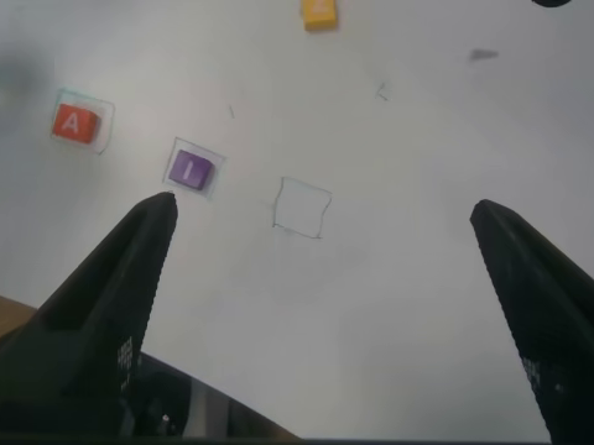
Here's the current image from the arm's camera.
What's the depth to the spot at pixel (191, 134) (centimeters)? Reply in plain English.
The camera is 38.9 cm from the spot at pixel (191, 134).
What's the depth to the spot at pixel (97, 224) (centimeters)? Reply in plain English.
The camera is 38.5 cm from the spot at pixel (97, 224).
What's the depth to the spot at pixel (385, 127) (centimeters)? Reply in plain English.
The camera is 39.3 cm from the spot at pixel (385, 127).
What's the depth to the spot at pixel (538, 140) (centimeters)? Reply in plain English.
The camera is 39.5 cm from the spot at pixel (538, 140).
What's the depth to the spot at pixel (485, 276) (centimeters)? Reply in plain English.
The camera is 39.1 cm from the spot at pixel (485, 276).
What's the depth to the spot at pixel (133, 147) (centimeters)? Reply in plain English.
The camera is 38.7 cm from the spot at pixel (133, 147).
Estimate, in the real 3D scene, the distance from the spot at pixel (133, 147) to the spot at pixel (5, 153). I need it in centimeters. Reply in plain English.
It comes to 12.5 cm.
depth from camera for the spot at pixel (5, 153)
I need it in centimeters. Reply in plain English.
38.5 cm, roughly.
